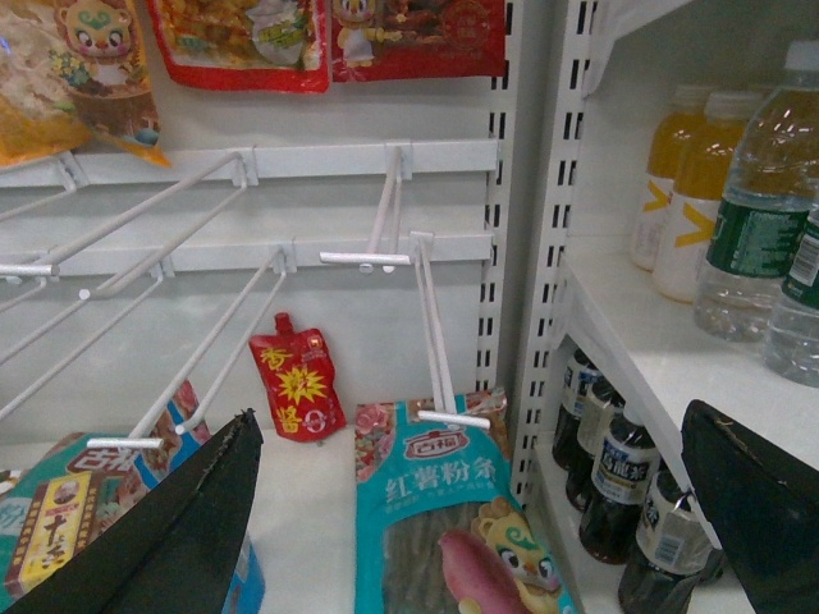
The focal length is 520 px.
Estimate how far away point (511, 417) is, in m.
0.757
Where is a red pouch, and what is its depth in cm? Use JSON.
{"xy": [294, 363], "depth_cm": 63.5}
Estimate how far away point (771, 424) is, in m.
0.343
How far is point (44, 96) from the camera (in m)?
0.431
